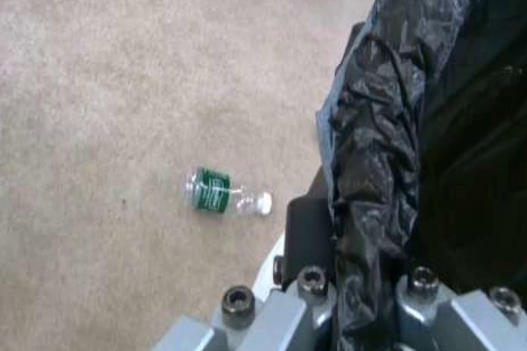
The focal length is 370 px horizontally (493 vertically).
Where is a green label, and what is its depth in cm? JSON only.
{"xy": [214, 185], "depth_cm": 66.2}
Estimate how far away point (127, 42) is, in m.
0.85
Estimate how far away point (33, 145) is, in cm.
62.4
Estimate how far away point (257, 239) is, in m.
0.72
